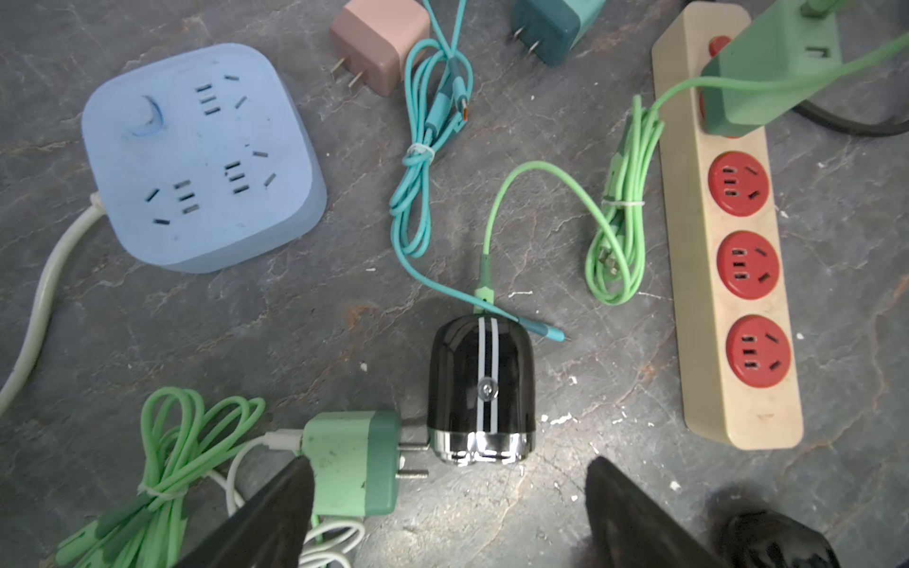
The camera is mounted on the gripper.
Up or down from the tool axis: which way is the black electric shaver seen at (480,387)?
down
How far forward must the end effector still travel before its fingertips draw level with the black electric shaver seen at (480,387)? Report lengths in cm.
approx. 5.6 centimeters
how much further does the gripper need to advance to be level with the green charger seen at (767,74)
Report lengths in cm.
approx. 11.5 centimeters
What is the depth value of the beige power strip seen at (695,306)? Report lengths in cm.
approx. 18.9 centimeters
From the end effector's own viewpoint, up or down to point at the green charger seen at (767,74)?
up
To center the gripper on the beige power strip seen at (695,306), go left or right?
right
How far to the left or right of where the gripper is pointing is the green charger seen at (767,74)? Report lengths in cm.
right 15.0 centimeters
